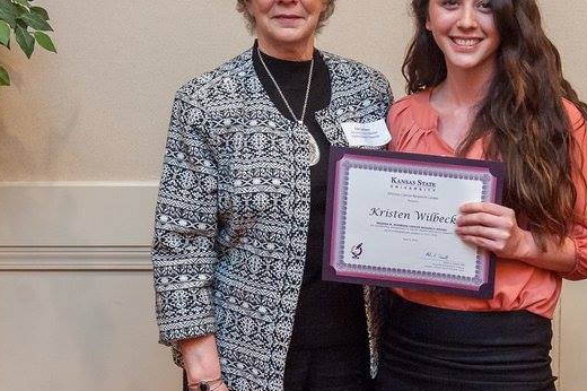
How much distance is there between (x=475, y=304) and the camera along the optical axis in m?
1.79

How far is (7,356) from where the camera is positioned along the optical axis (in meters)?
2.69

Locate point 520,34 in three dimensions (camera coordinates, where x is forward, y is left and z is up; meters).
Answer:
(1.77, -0.38, 0.27)

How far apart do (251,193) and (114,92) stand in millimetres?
923

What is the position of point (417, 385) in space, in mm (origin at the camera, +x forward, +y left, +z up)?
(1820, -215, -332)

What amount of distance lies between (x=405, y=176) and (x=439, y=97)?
0.74 ft

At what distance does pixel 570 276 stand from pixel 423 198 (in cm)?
33

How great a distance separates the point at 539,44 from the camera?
5.80 ft

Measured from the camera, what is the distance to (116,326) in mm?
2673

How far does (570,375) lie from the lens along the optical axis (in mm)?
2593

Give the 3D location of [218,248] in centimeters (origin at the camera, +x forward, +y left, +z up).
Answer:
(190, 13, -9)

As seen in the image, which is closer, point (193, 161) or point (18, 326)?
point (193, 161)

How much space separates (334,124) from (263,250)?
258 mm

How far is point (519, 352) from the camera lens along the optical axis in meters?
1.79

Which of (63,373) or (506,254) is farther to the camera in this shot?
(63,373)

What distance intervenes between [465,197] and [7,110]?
1357 millimetres

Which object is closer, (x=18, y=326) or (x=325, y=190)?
(x=325, y=190)

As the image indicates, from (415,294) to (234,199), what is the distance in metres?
0.36

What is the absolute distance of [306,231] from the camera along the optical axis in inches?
71.6

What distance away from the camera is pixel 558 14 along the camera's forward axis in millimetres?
2553

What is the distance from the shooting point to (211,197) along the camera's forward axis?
184cm
